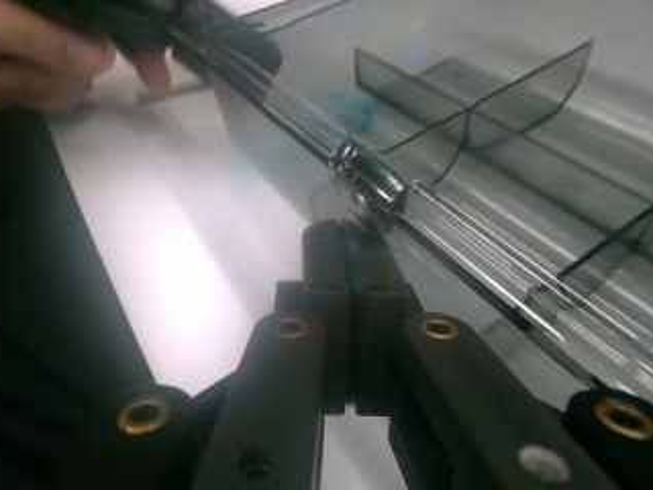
Operator: Distance from camera: which is greater, the spot at 286,209 or the spot at 133,56?
Robot: The spot at 133,56.
Operator: I'm trying to figure out if the spot at 437,23 or the spot at 429,468 is closer to the camera. Which?
Robot: The spot at 429,468.
Operator: Distance of the spot at 192,127 from the lens?
Robot: Approximately 20.8 centimeters.
Operator: Tell me the distance from the viewpoint to the spot at 296,194.
Robot: Approximately 16.3 centimeters.
Operator: Camera-to-spot at 56,370 range?
Robot: Approximately 20.6 centimeters.
